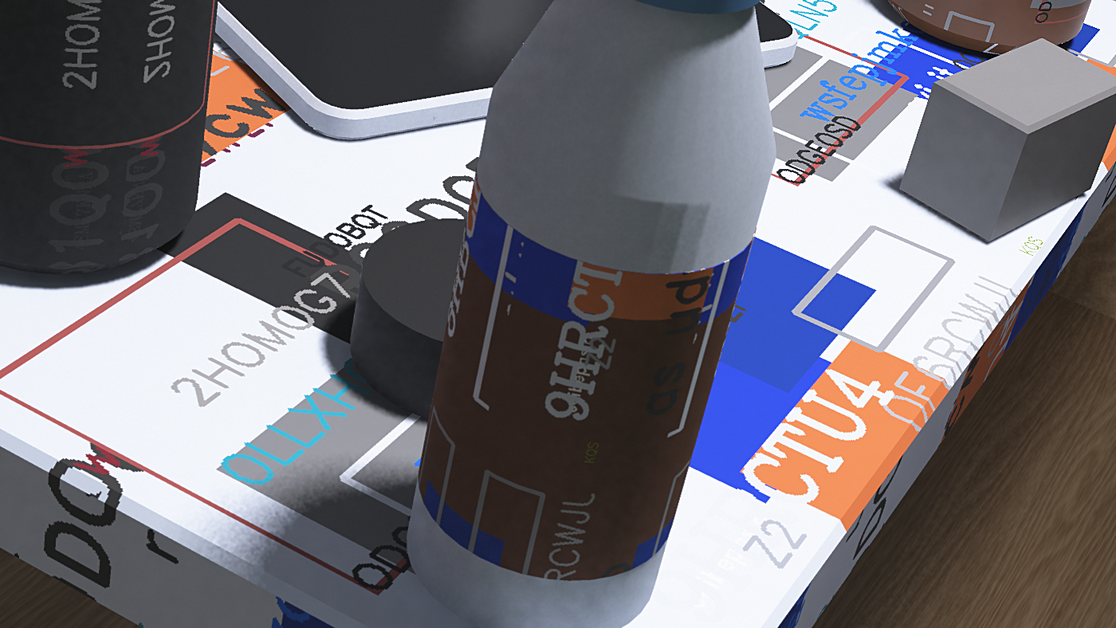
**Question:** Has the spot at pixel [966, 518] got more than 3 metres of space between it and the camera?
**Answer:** no

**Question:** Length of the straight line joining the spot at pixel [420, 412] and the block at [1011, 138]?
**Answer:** about 0.171 metres

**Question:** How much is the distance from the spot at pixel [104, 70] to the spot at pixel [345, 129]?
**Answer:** about 0.101 metres

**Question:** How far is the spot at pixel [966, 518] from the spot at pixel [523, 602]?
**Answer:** about 1.265 metres

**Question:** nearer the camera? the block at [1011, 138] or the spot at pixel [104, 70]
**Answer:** the spot at pixel [104, 70]

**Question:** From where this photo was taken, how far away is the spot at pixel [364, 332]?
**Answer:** about 0.411 metres

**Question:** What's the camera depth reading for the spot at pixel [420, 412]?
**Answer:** about 0.407 metres

